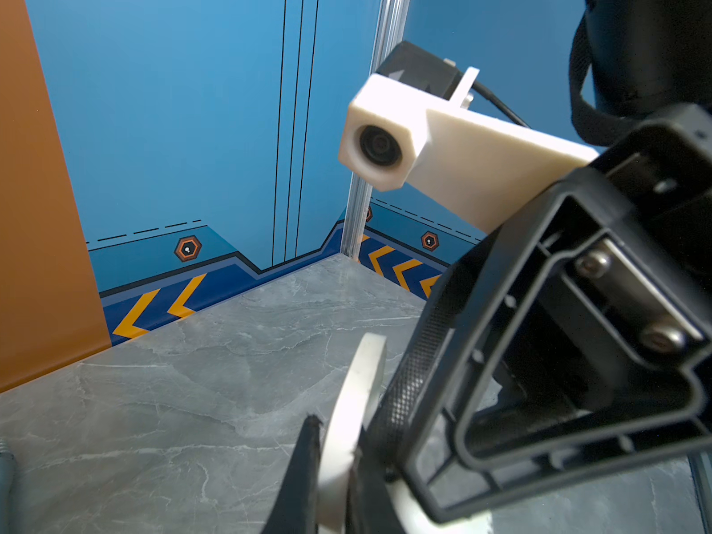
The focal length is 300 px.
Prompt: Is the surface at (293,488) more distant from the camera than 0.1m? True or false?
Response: False

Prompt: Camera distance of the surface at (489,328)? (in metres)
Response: Roughly 0.080m

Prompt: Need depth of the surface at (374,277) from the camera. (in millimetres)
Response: Roughly 758mm

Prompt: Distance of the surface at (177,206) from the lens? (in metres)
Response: Roughly 0.454m

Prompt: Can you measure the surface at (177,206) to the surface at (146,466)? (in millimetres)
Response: Roughly 332mm

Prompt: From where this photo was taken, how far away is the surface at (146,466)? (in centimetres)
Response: Roughly 31.6cm

